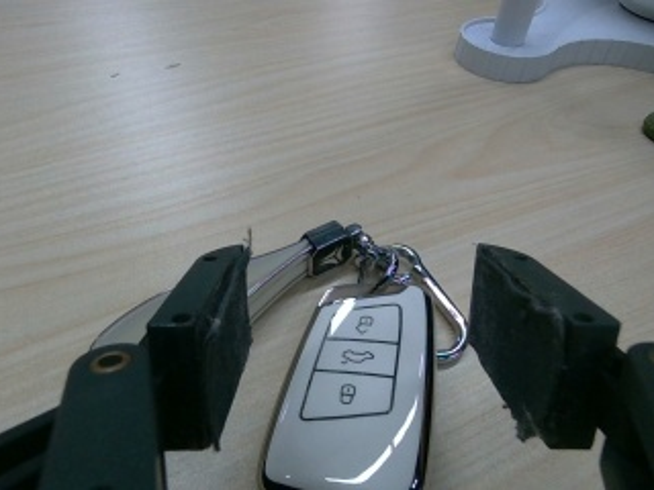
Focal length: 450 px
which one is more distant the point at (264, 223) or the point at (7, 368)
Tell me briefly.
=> The farther one is the point at (264, 223).
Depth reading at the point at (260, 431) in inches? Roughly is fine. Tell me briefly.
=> I'd estimate 5 inches.
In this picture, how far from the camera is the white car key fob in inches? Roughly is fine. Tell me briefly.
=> About 4 inches.
